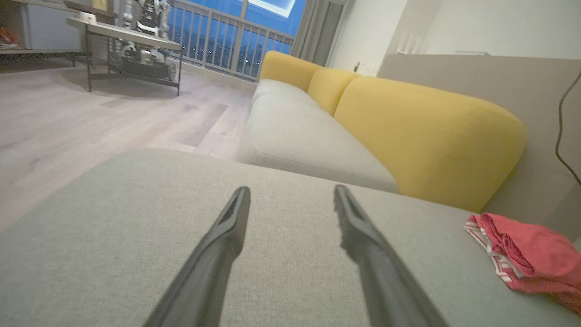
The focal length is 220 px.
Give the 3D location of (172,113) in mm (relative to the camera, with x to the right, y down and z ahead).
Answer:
(-848, -309, 1594)

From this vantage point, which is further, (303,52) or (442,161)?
(303,52)

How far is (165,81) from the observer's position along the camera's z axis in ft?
6.823

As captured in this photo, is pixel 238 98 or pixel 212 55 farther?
pixel 212 55

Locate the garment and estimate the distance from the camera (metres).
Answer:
(527,254), 0.353 metres

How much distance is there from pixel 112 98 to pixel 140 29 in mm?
1031

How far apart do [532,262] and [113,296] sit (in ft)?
1.912

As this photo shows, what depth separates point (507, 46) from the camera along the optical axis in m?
1.067

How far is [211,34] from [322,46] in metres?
1.607

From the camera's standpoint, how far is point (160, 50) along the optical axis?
2.315 meters

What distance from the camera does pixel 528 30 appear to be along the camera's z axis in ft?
3.214

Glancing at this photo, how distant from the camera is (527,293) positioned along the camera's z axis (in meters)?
0.329

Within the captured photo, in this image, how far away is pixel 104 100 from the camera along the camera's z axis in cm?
146.7

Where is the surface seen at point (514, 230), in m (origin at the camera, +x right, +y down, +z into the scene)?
(0.437, 0.143, 0.405)

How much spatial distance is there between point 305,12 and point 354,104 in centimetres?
237.7

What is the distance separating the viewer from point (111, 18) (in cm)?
211.4

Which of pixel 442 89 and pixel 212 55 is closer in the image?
pixel 442 89

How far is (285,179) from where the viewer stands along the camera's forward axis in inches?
18.22
